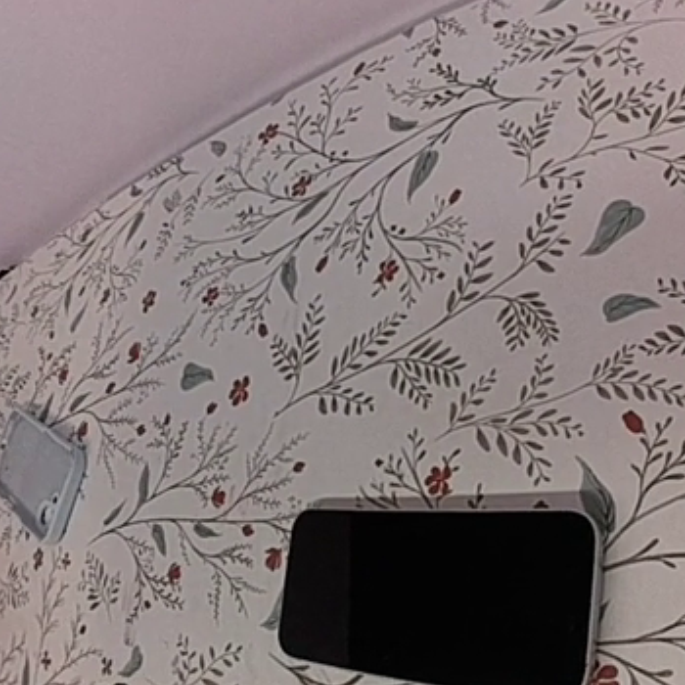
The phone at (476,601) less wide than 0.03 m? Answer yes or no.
No
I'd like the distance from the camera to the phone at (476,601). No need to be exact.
That's 24 cm.
